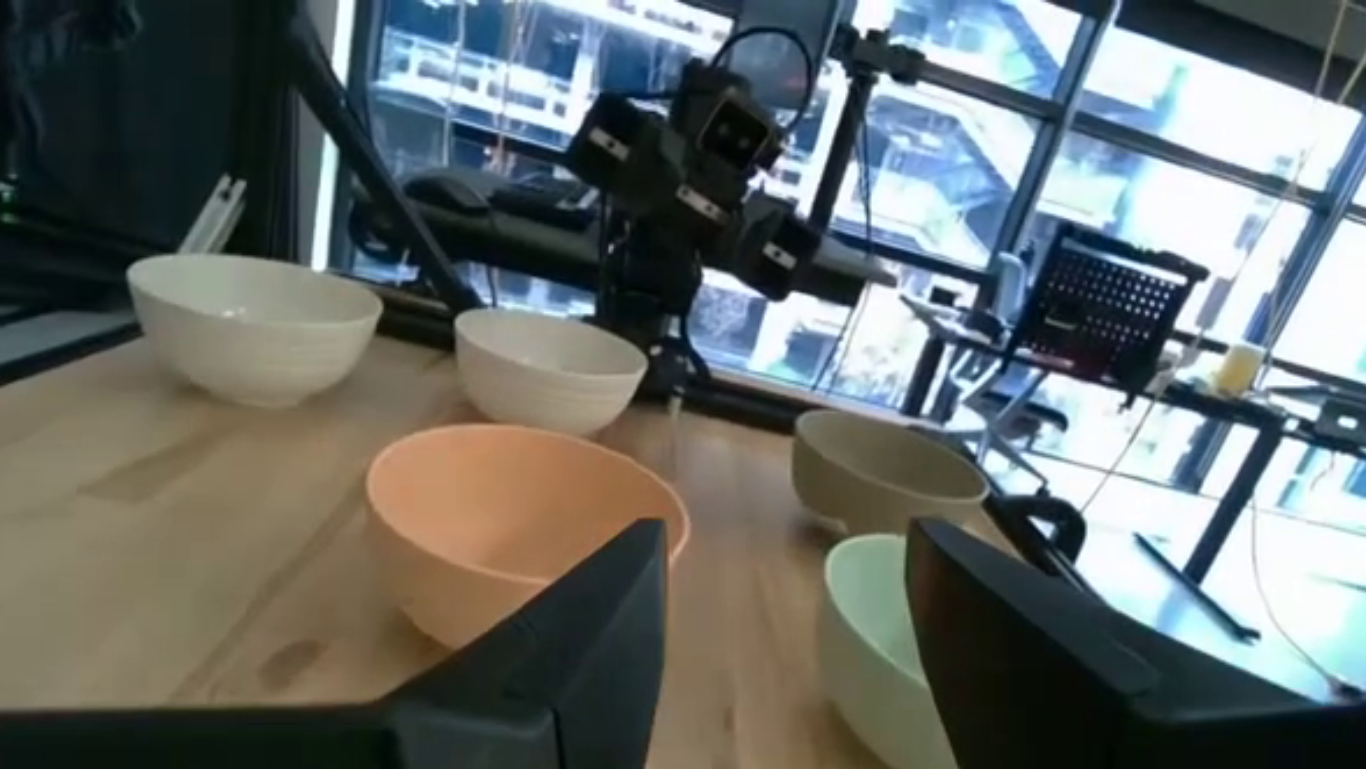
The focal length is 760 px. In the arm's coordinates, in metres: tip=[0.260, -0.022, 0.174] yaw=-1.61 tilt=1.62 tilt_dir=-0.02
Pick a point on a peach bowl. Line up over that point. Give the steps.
Peach bowl: pixel (521, 523)
Going straight down, the gripper lands: below the picture
Error right in the picture ≈ -0.080 m
Error up in the picture ≈ 0.278 m
Picture right, in the arm's axes = (cos(yaw), sin(yaw)) = (cos(-1.61), sin(-1.61)) = (-0.039, -0.999)
Picture up, in the arm's axes = (-sin(yaw), cos(yaw)) = (0.999, -0.039)
Move = error right × picture right + error up × picture up = -0.080 × (-0.039, -0.999) + 0.278 × (0.999, -0.039) = (0.281, 0.069) m
Goal = tip + move = (0.260, -0.022) + (0.281, 0.069) = (0.541, 0.047) m
Length of the move = √(0.281² + 0.069²) = 0.289 m
Lined up already (within 0.02 m)? 0.289 ≥ 0.02, so no
